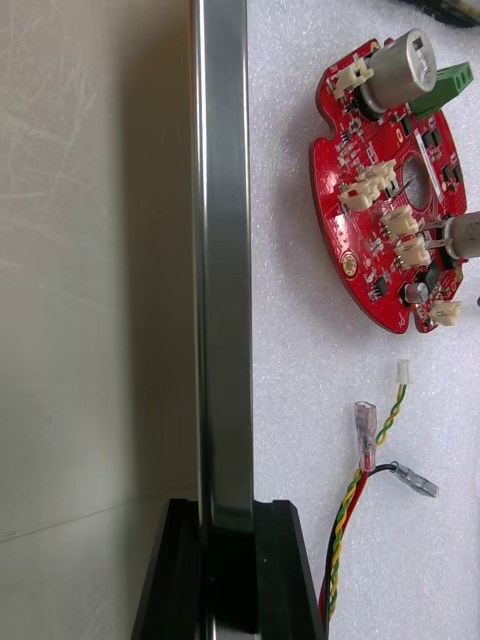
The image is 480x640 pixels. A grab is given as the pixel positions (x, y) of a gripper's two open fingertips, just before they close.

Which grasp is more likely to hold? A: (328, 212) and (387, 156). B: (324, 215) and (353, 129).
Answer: A

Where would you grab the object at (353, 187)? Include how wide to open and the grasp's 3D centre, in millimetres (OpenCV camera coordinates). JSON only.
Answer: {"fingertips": [[332, 224], [388, 153]], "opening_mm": 43, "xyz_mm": [47, -48, 141]}

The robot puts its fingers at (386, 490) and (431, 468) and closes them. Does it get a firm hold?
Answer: No

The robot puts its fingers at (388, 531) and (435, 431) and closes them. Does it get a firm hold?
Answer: Yes

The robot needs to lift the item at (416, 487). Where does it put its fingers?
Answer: [[396, 509], [422, 449]]

